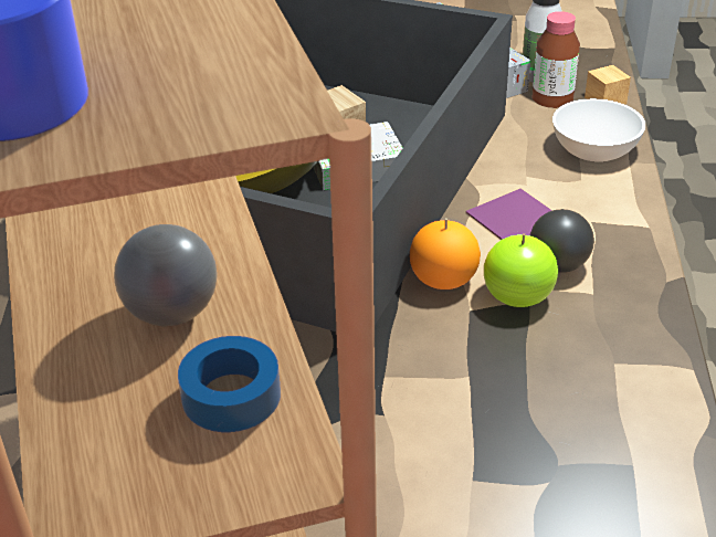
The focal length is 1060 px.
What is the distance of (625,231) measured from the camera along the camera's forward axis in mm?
1011

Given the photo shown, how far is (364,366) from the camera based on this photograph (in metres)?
0.43

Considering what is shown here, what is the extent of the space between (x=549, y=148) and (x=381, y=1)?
0.24m

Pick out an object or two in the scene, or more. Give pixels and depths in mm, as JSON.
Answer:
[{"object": "bowl", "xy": [598, 128], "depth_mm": 1141}, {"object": "bottle", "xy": [556, 62], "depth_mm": 1160}]

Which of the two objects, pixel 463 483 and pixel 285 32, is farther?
pixel 463 483

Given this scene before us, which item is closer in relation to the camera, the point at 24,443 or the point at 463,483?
the point at 24,443

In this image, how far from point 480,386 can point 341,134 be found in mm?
512

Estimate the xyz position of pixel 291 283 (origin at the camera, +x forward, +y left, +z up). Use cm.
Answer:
(89.3, 5.6, -1.3)

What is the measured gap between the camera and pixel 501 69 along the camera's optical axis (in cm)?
111.8

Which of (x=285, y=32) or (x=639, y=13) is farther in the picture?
(x=639, y=13)

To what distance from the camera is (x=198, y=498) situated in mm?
499

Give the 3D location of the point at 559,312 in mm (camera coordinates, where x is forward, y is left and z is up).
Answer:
(921, -174, -38)

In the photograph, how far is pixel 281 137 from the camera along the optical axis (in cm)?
37.1

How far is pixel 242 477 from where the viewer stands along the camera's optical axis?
1.669ft

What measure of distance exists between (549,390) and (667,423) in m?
0.09

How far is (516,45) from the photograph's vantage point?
1316 millimetres

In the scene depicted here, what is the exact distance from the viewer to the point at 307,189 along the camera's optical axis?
1.07 metres

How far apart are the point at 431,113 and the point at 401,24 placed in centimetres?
23.6
